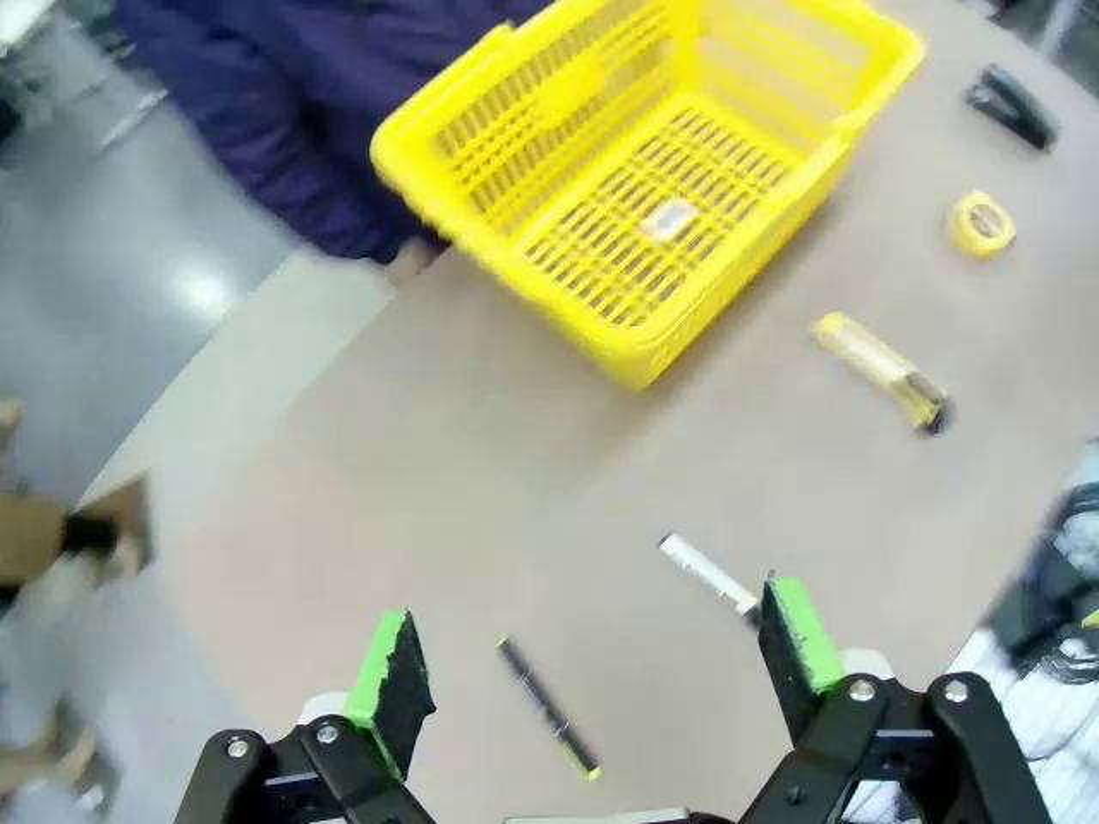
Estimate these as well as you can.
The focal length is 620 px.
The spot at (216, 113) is 15 centimetres above the table.
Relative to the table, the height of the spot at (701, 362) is 0 centimetres.
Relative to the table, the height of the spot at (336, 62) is 14 centimetres.
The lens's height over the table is 50 centimetres.
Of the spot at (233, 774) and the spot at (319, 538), the spot at (233, 774) is higher.
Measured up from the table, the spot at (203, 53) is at 22 centimetres.
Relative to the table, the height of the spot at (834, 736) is 40 centimetres.
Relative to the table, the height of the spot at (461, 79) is 19 centimetres.
